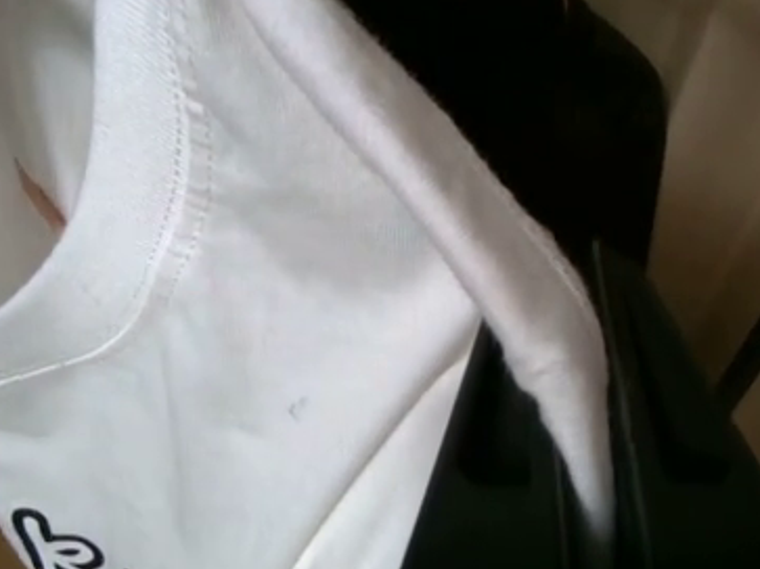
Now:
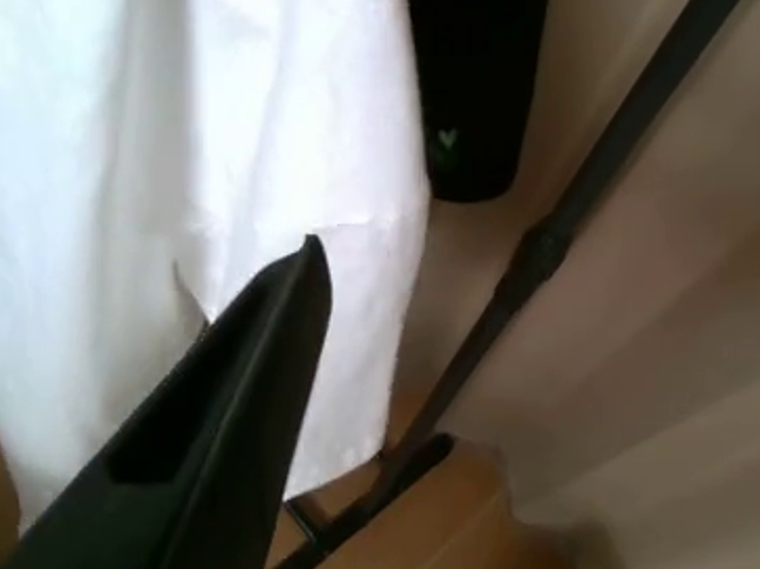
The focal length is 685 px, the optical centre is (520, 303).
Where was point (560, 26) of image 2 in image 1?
[656, 272]
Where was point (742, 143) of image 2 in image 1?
out of view
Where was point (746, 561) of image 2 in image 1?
out of view
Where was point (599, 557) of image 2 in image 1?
out of view
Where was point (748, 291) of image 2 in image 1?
out of view
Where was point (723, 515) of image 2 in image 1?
out of view
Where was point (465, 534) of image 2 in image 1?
out of view
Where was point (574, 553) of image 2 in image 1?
out of view
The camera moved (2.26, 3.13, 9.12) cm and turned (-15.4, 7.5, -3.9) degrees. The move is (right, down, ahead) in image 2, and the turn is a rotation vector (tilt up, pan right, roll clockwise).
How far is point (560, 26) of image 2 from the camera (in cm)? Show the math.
In image 1: (656, 272)
Lens distortion: small
Without the rotation = (656, 272) rotated by (15.4, -7.5, 3.9) degrees = (577, 90)
Disparity in y = 90 - 26 = 64 px
Pixels from centre = 90 - 303 = -213 px
Depth = (focal length * move down - pixels from centre * move ahead) / disparity = (685 * 3.13 - (-213) * 9.12) / 64 = (2144.05 - (-1942.56)) / 64 = 4086.61 / 64 = 63.9 cm
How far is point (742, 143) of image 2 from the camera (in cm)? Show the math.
In image 1: out of view, so can't triangulate
Estimated depth ≈ 57.8 cm
